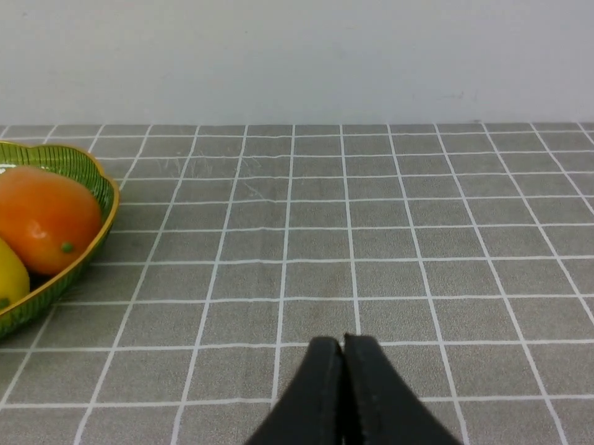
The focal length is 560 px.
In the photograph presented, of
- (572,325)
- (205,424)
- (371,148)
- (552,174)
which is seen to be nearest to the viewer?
(205,424)

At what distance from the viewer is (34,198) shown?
39.0cm

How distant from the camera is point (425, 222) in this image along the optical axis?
44.3 cm

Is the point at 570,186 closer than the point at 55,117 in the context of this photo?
Yes

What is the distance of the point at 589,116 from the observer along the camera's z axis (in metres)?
0.607

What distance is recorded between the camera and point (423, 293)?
1.211 ft

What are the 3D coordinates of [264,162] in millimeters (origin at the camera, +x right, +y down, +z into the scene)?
(-31, -58, 548)

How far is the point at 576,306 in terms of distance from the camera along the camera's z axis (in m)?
0.351

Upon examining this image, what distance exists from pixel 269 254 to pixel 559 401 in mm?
217

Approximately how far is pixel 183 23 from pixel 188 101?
0.082m

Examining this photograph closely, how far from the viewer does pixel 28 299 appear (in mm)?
327

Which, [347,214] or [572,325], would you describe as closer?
[572,325]

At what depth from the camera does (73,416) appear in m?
0.302

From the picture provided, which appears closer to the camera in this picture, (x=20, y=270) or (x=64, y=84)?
(x=20, y=270)

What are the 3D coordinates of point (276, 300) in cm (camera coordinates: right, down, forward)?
(-1.4, 5.2, 37.3)

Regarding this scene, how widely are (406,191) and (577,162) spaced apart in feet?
0.566

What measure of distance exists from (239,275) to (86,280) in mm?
106

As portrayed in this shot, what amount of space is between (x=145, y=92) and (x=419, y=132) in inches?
11.57

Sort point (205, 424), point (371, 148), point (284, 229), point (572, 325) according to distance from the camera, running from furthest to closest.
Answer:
point (371, 148)
point (284, 229)
point (572, 325)
point (205, 424)

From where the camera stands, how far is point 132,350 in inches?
13.44

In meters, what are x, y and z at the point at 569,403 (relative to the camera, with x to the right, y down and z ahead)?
(0.143, 0.095, 0.289)

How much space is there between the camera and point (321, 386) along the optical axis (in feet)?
0.298

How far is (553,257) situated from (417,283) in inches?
4.11
